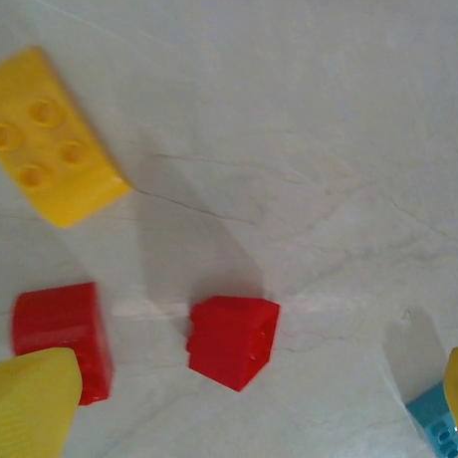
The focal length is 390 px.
Question: How broad is the red lego seen at [230, 341]?
Answer: about 3.9 centimeters

Question: Determine whether the red lego seen at [230, 341] or the yellow-orange lego seen at [18, 107] is closer to the camera.
Answer: the yellow-orange lego

Question: Taking depth into account, what's the distance between the red lego seen at [230, 341] and the yellow-orange lego seen at [18, 107]?
Answer: about 12.0 centimeters

